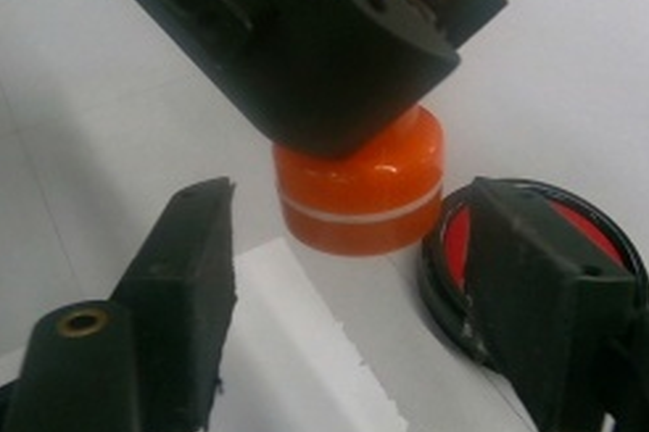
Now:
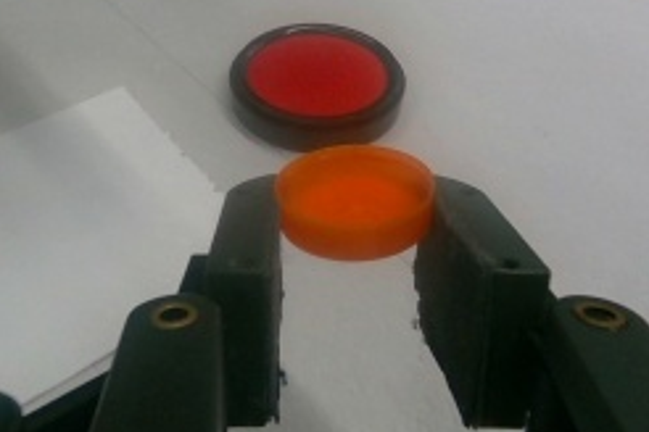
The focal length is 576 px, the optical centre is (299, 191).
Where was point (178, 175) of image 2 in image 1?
[356, 394]
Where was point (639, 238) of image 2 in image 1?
out of view
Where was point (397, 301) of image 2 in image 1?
out of view
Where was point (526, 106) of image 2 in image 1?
out of view
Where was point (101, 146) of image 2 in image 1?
[258, 331]
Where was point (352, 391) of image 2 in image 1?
out of view
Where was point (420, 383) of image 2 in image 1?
out of view
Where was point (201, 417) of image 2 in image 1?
on the gripper
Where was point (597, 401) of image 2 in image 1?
on the gripper
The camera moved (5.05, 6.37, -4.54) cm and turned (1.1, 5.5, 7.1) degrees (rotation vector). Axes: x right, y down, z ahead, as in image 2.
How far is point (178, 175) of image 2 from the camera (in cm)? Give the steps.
Match in image 1: (356, 394)
Lens distortion: small
With the camera's turn undone = (356, 394) rotated by (-1.1, -5.5, -7.1) degrees = (326, 400)
Parallax in y = 400 - 175 = 225 px
Pixels from centre = 400 - 191 = 209 px
Depth = (focal length * move down - pixels from centre * move ahead) / parallax = (576 * 6.37 - 209 * (-4.54)) / 225 = (3669.12 - (-948.86)) / 225 = 4617.98 / 225 = 20.5 cm
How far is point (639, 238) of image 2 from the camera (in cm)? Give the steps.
Match in image 1: out of view, so can't triangulate
Depth ~ 18.8 cm
